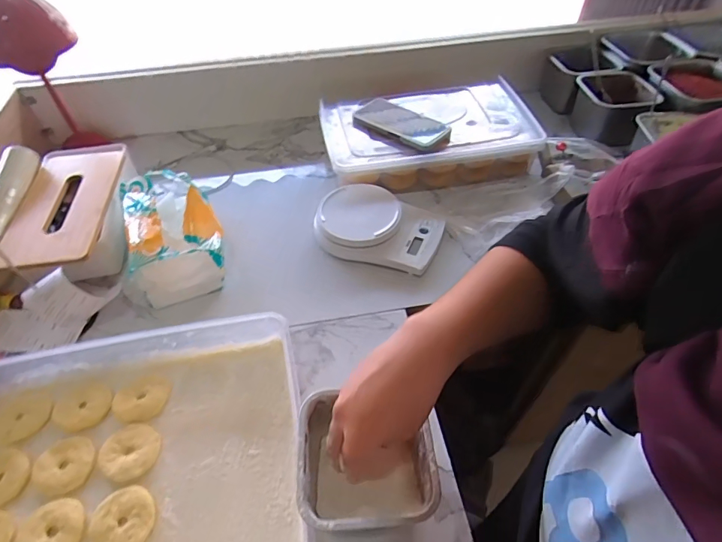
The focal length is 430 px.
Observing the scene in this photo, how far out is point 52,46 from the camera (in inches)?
26.28

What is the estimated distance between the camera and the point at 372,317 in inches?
22.64

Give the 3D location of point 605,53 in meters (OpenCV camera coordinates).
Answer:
(0.447, -0.398, 0.787)

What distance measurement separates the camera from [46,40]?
66.0 centimetres

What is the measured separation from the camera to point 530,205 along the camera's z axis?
2.198 feet

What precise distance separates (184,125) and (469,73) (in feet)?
1.936

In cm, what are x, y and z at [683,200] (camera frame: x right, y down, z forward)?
(15.2, -3.3, 20.3)

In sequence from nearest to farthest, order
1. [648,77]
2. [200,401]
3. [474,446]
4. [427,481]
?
[427,481] → [200,401] → [648,77] → [474,446]

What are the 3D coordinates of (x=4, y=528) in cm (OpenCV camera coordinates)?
(-34.2, 24.7, 41.2)

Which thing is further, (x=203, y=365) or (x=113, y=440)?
(x=203, y=365)

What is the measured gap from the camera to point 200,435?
47.1cm

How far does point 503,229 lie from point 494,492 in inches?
28.29

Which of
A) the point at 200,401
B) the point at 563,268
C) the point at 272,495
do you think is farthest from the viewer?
the point at 200,401

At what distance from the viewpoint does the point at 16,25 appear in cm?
63.5

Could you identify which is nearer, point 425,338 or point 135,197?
point 425,338

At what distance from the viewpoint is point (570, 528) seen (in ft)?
0.792

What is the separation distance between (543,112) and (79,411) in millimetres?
916

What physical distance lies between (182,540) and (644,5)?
1.564 meters

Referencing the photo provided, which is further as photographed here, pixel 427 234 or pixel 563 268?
pixel 427 234

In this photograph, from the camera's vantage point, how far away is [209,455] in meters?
0.456

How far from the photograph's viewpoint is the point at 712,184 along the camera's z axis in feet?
0.643

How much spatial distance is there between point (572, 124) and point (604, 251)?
654 mm

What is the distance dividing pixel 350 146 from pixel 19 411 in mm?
573
